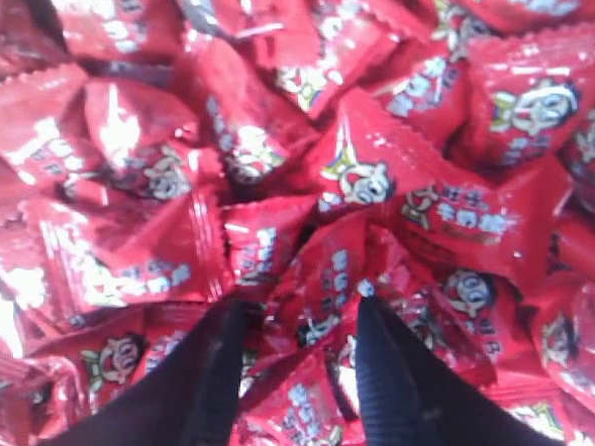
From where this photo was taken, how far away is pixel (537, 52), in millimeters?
~88 millimeters

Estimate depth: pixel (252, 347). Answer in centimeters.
~12.1 centimeters

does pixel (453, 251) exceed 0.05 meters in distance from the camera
Yes

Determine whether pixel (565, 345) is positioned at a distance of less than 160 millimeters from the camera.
Yes

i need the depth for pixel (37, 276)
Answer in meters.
~0.118 meters

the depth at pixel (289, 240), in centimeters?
~11.1 centimeters

